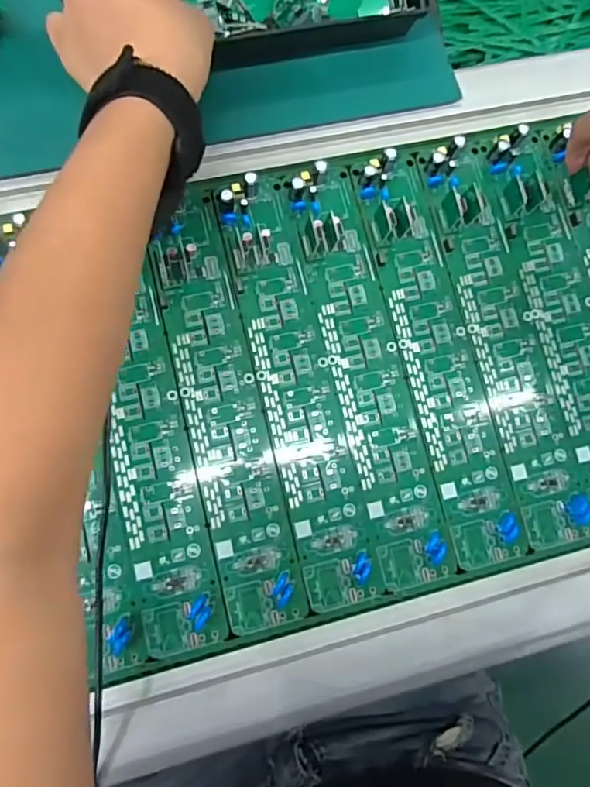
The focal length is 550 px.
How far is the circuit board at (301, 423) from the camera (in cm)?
35.6
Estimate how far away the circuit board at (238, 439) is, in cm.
35.3
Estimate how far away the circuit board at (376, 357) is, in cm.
36.4
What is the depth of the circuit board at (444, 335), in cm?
36.7
